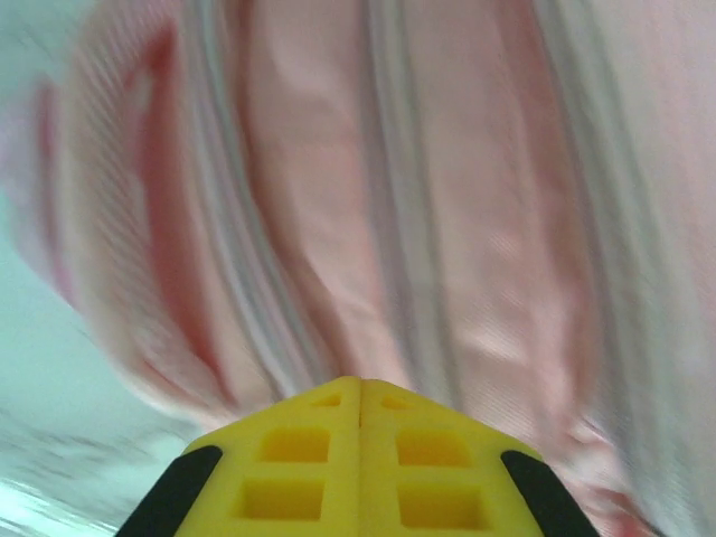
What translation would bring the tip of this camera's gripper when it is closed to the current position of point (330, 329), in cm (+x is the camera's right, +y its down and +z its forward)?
(-1.3, -0.1, 10.5)

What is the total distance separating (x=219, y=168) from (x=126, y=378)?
0.09 meters

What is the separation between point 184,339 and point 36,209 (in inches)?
2.71

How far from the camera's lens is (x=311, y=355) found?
0.631 ft

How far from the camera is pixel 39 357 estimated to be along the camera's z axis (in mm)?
153

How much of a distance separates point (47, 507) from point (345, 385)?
141mm

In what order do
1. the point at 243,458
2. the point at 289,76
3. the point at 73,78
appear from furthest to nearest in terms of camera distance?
the point at 289,76 > the point at 73,78 > the point at 243,458

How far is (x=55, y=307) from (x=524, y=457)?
16.1 centimetres

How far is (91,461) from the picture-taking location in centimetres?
15.9

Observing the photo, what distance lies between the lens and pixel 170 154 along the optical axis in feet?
0.56

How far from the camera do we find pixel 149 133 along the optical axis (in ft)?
0.55

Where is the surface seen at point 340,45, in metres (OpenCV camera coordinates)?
(-0.007, -0.101, 0.198)

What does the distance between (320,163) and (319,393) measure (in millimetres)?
133

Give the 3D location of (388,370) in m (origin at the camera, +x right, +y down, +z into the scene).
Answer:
(0.015, 0.050, 0.211)

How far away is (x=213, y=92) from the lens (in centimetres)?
17.5

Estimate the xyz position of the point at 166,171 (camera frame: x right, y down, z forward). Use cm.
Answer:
(-7.4, -3.7, 17.0)

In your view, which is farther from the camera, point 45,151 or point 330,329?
point 330,329

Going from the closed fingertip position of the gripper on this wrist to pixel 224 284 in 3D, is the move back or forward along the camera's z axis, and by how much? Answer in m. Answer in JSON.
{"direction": "forward", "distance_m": 0.081}

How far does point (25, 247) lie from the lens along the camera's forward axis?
151 mm

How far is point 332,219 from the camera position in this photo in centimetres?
19.7

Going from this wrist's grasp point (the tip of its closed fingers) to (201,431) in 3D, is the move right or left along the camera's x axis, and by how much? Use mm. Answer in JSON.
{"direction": "left", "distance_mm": 63}

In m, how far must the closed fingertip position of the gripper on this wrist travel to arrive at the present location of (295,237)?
0.11

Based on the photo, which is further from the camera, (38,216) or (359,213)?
(359,213)

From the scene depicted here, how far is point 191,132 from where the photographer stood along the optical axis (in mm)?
172

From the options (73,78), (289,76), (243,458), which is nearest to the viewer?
(243,458)

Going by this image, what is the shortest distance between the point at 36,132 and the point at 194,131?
53 millimetres

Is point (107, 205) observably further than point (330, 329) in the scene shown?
No
